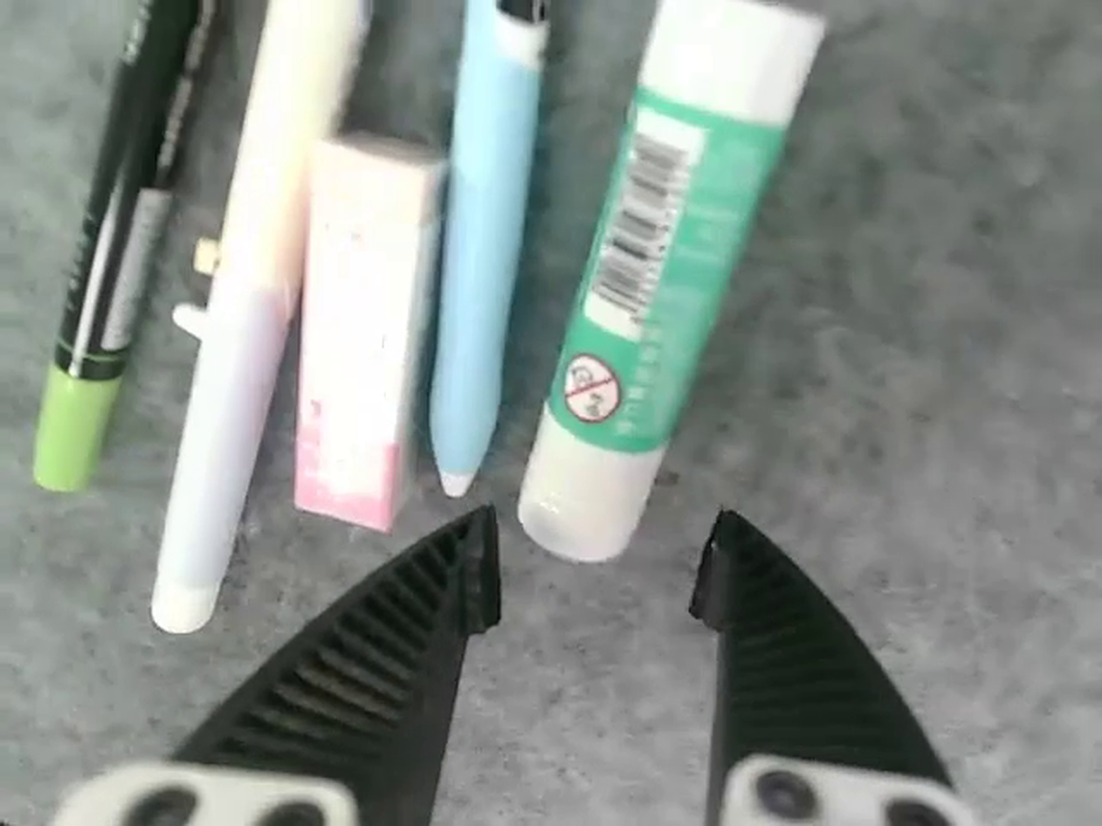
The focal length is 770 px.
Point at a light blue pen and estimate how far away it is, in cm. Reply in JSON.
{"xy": [482, 260], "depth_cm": 11.1}
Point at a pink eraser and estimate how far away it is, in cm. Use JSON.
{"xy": [362, 329], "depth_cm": 11.3}
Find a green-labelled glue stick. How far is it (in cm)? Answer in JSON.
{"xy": [663, 276], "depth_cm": 10.2}
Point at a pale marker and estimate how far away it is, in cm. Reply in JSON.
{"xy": [260, 329], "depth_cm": 11.9}
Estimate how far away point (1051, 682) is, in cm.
15.5
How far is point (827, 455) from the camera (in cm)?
13.5
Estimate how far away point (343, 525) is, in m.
0.148
